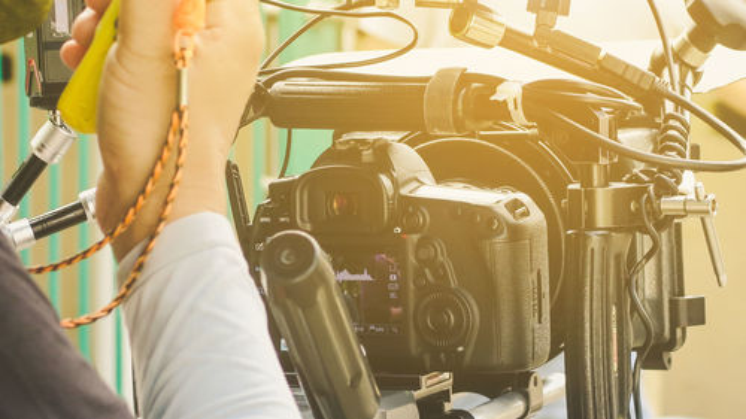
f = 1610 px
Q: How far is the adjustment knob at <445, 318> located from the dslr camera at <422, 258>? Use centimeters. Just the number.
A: 4
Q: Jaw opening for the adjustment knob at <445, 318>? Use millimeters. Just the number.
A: 33
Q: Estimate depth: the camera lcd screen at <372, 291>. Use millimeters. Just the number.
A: 867
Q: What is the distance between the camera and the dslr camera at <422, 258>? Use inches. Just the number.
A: 34
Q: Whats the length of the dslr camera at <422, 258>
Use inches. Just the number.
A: 6
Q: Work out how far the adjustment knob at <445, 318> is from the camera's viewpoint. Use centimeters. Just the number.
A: 86
